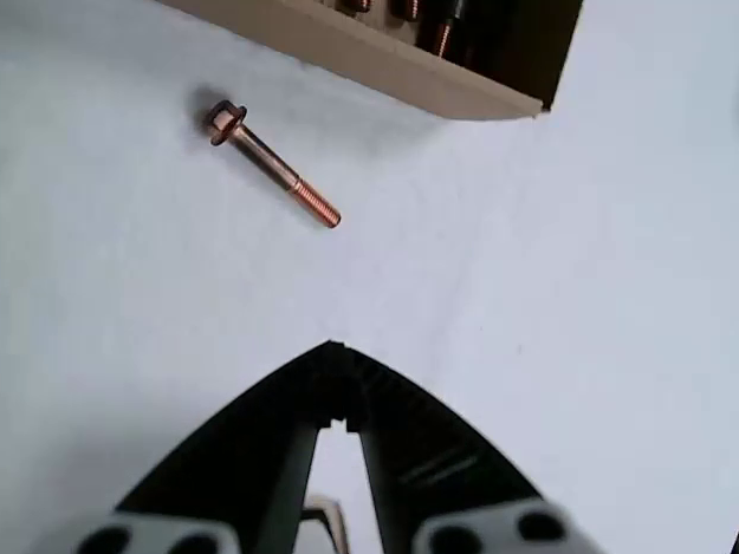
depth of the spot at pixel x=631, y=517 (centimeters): 42.0
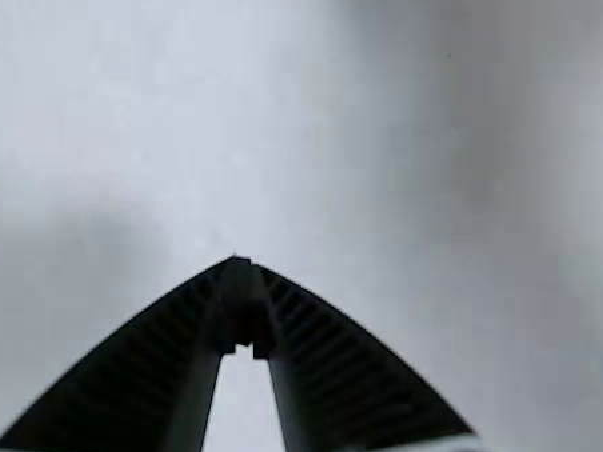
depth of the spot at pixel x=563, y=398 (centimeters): 17.8
